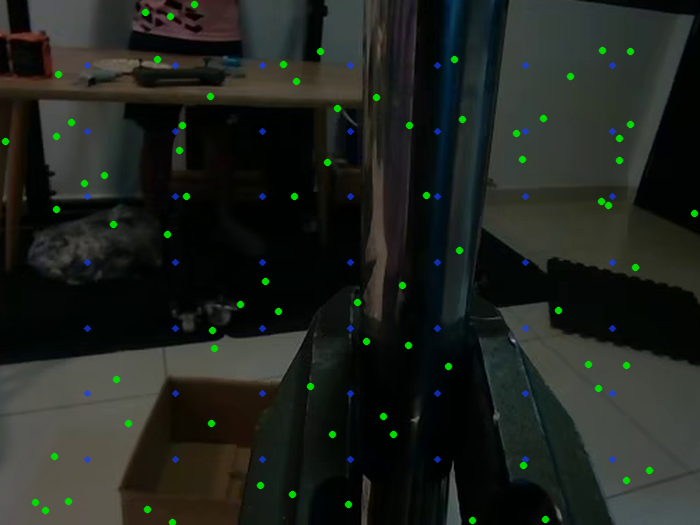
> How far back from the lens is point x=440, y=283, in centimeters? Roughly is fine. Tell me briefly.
Roughly 7 cm.
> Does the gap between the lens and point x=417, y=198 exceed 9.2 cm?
No
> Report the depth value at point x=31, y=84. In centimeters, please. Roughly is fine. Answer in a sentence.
Its depth is about 101 cm.
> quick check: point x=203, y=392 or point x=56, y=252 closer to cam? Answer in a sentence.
Point x=203, y=392 is nearer.
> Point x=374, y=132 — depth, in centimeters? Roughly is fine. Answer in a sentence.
I'd estimate 7 cm.
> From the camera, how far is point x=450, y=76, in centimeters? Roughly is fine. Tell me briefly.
7 cm from the camera.
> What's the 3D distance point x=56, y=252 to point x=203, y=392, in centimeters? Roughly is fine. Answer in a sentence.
That's roughly 81 cm.
